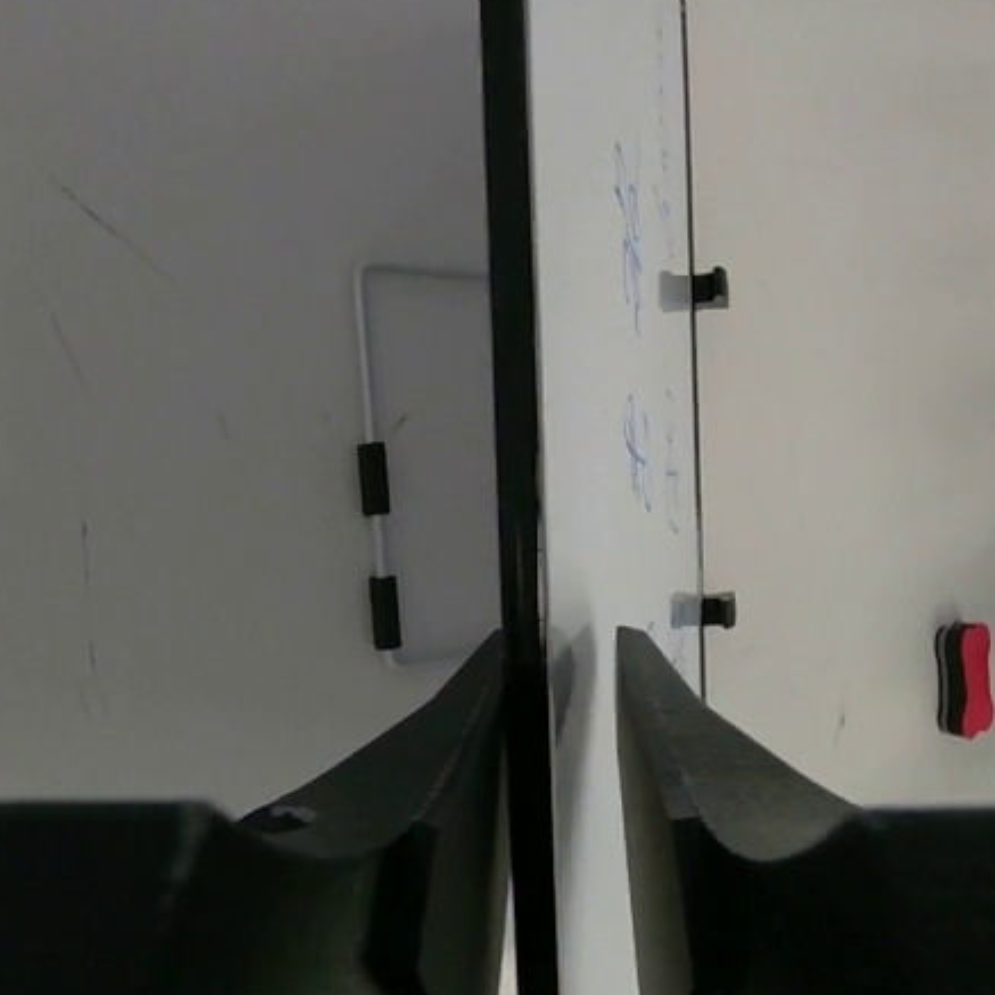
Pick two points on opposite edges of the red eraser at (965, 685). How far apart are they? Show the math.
Actual size ≈ 7.3 cm
Endpoints: (963, 624), (967, 736)
Apparent size = √((967 - 963)² + (736 - 624)²) = 112 px
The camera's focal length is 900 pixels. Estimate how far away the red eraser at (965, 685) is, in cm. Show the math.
Distance = focal length · actual size / apparent size = 900 · 7.3 / 112 = 58.7 cm
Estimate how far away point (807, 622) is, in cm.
48.4
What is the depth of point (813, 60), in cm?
48.0
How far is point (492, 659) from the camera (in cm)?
12.6
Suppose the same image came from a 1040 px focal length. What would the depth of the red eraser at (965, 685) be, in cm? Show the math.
Distance = focal length · actual size / apparent size = 1040 · 7.3 / 112 = 67.8 cm
